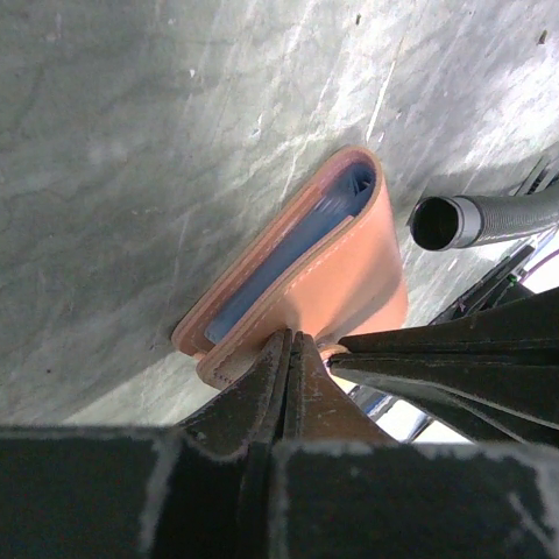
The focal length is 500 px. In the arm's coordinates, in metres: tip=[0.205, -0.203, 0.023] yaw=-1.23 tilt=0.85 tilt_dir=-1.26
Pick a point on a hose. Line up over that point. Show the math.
Hose: at (458, 221)
Going straight down, the gripper lands at: (249, 306)
Error right in the image ~ 0.105 m
Error up in the image ~ -0.029 m, after correcting for the viewing angle (in raw pixels, the point is above the landing spot)
Image right, in the arm's axes = (cos(yaw), sin(yaw)) = (cos(-1.23), sin(-1.23)) = (0.334, -0.942)
Image up, in the arm's axes = (-sin(yaw), cos(yaw)) = (0.942, 0.334)
Move = error right * image right + error up * image up = 0.105 * (0.334, -0.942) + (-0.029) * (0.942, 0.334) = (0.008, -0.109) m
Goal = tip + move = (0.205, -0.203) + (0.008, -0.109) = (0.213, -0.312) m
Distance to move = sqrt(0.008**2 + (-0.109)**2) = 0.109 m
Already lined up (within 0.02 m)? 0.109 >= 0.02, so no
